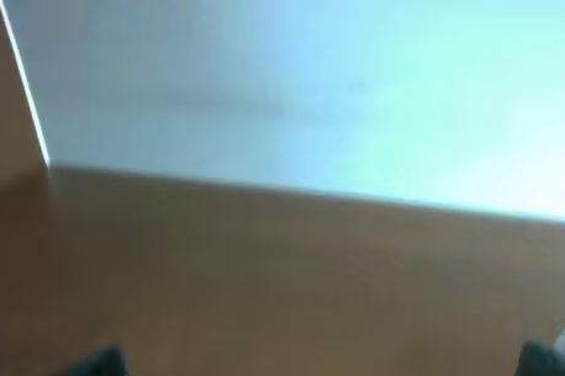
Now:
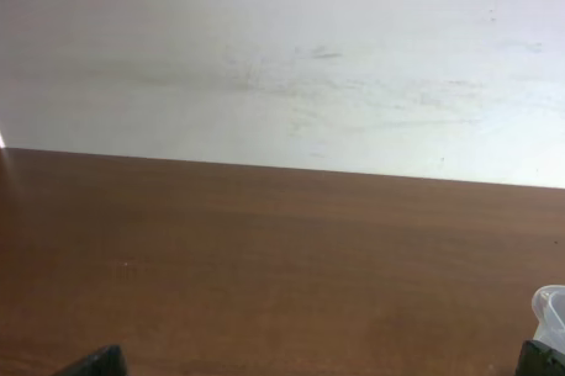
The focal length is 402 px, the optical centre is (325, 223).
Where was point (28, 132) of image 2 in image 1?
[73, 148]
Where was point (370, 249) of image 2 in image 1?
[398, 282]
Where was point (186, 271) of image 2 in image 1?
[219, 296]
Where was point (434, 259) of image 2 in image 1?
[462, 296]
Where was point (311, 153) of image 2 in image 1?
[341, 181]
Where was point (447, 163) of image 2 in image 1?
[475, 197]
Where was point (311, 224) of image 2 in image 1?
[340, 254]
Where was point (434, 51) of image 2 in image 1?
[468, 88]
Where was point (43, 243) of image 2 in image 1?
[85, 259]
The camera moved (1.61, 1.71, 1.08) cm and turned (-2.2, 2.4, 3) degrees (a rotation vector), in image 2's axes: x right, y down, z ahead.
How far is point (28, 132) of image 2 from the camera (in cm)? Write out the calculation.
In image 1: (73, 148)
Lens distortion: small
Corrected for the turn = (73, 148) rotated by (2.2, -2.4, -3) degrees = (43, 144)
Disparity in x = 43 - 28 = 15 px
Pixels from centre = 43 - 325 = -282 px
Depth = (focal length * move right - pixels from centre * move ahead) / disparity = (402 * 1.61 - (-282) * 1.08) / 15 = (647.22 - (-304.56)) / 15 = 951.78 / 15 = 63.5 cm
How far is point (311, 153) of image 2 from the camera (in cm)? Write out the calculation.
In image 1: (341, 181)
Lens distortion: small
Corrected for the turn = (341, 181) rotated by (2.2, -2.4, -3) degrees = (322, 165)
Disparity in y = 165 - 153 = 12 px
Pixels from centre = 165 - 223 = -58 px
Depth = (focal length * move down - pixels from centre * move ahead) / disparity = (402 * 1.71 - (-58) * 1.08) / 12 = (687.42 - (-62.64)) / 12 = 750.06 / 12 = 62.5 cm
